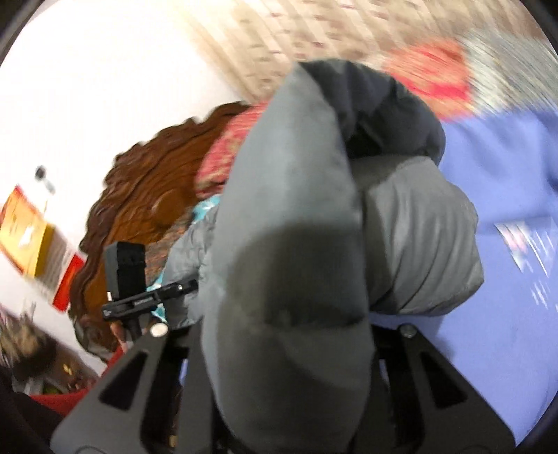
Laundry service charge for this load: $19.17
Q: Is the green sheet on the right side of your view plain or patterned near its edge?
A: The sheet on the right is blue rather than green, and it has a pale pattern near its edge.
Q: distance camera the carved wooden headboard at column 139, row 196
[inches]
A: 35.6 inches
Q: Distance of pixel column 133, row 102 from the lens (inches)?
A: 33.5 inches
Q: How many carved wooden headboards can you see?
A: You can see one carved wooden headboard.
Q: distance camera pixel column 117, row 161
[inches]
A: 31.9 inches
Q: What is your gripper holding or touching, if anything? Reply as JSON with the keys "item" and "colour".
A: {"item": "piece of fabric", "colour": "grey"}
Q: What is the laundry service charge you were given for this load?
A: $19.17
